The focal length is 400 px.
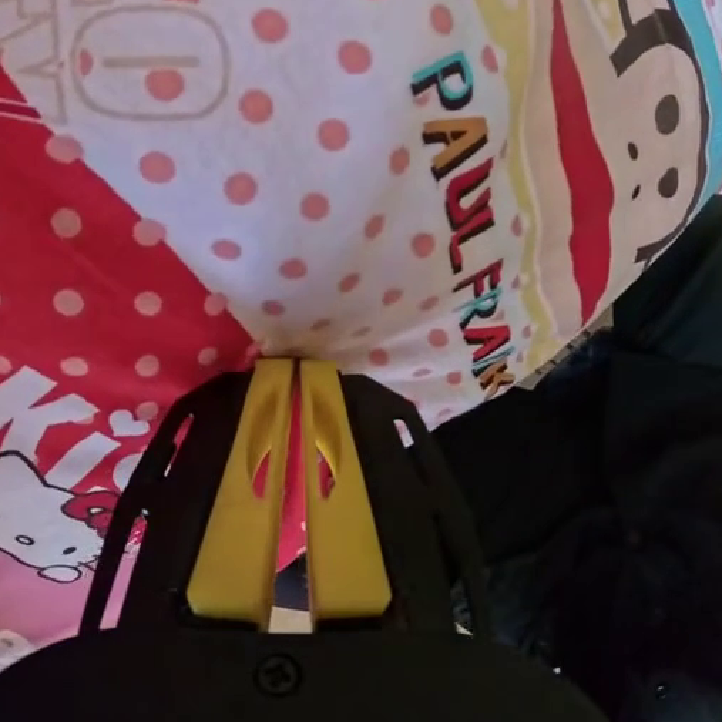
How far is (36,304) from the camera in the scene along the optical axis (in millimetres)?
78

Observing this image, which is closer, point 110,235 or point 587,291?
point 110,235

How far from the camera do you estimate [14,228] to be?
68 mm

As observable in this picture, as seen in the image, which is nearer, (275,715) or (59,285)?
(275,715)

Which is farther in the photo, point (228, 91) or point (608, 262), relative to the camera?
point (608, 262)

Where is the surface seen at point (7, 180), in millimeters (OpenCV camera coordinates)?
(-78, -42, 62)

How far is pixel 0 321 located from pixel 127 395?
4.2 centimetres

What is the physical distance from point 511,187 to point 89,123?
4.94 inches

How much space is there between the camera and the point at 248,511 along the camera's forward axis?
0.242 feet

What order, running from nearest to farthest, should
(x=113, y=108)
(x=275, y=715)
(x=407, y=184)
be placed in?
(x=275, y=715) → (x=113, y=108) → (x=407, y=184)

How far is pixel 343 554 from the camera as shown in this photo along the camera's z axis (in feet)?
0.23

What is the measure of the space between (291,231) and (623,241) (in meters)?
0.18

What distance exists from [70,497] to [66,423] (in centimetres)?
3.7

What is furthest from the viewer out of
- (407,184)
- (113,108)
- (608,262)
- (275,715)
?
(608,262)

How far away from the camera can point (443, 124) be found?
9.9 centimetres

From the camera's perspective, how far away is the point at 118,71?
2.43 inches

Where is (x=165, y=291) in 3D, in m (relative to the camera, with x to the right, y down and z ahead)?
(-0.050, -0.018, 0.094)

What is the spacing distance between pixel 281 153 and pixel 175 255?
0.119 ft

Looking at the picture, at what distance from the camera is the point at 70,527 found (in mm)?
120

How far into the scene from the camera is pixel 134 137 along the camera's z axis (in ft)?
0.23

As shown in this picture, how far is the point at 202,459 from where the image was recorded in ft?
0.27

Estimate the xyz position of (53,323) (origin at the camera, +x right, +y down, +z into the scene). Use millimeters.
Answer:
(-78, -10, 83)

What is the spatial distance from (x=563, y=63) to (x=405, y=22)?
0.236 ft
